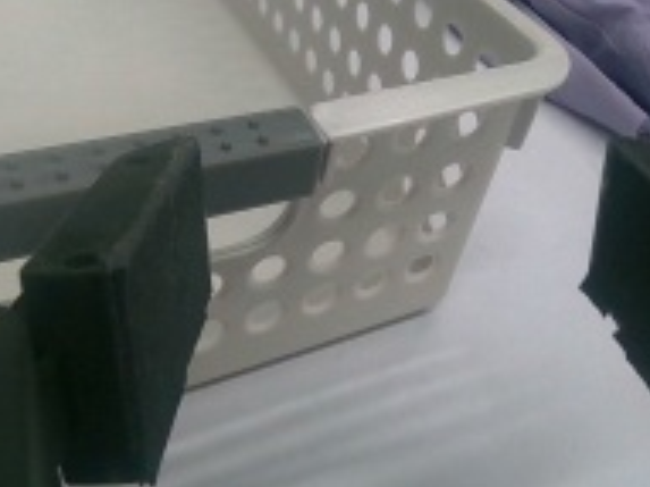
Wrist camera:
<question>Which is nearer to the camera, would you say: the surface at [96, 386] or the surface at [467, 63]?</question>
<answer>the surface at [96, 386]</answer>
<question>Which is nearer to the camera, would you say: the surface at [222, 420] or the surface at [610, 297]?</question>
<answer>the surface at [610, 297]</answer>
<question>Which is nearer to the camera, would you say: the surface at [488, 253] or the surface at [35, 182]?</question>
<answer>the surface at [35, 182]</answer>
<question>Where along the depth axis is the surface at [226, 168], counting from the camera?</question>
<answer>11.7 cm</answer>
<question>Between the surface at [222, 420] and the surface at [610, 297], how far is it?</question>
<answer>10.2 cm</answer>
